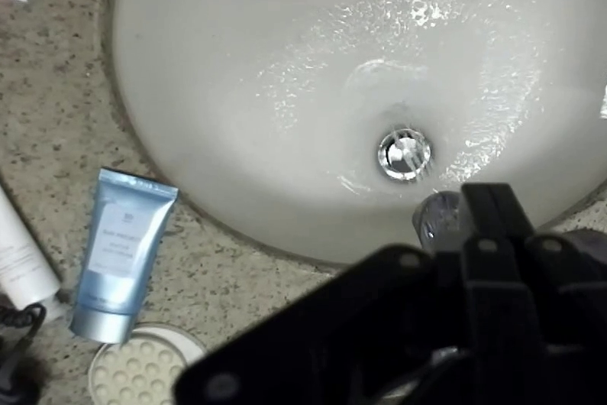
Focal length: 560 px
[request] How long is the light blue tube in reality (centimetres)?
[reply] 11.8 cm.
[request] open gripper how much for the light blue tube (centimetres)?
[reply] 4.5 cm.
